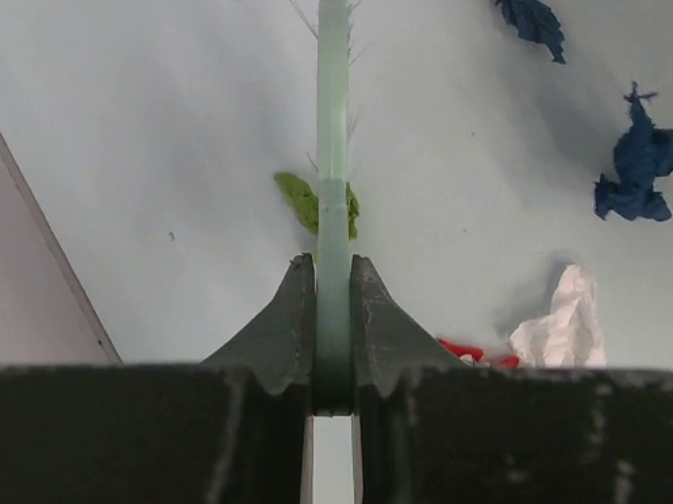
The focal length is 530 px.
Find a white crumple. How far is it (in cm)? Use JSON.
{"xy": [564, 338], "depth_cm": 37.0}
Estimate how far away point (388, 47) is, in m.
0.393
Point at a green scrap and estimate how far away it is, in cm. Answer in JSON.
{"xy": [300, 196], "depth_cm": 40.5}
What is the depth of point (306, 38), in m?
0.407
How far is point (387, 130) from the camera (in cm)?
39.9
